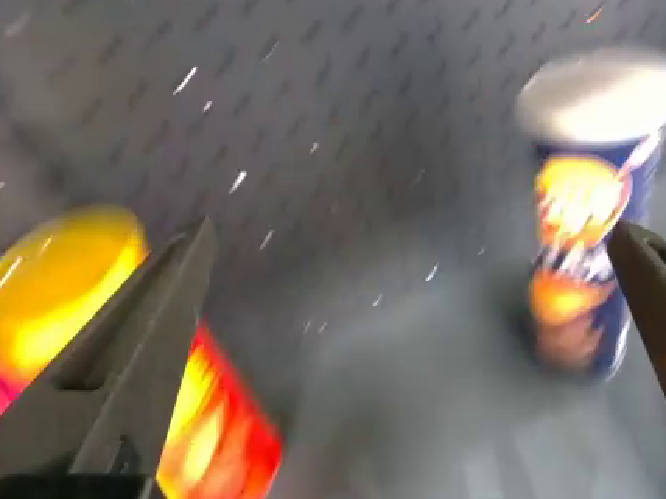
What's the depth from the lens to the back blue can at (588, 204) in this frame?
approximately 25.4 centimetres

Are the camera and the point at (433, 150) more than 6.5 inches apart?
yes

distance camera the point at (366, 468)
approximately 34.6 centimetres

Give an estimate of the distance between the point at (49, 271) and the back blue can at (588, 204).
approximately 26.3 centimetres

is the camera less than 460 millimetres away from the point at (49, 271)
yes

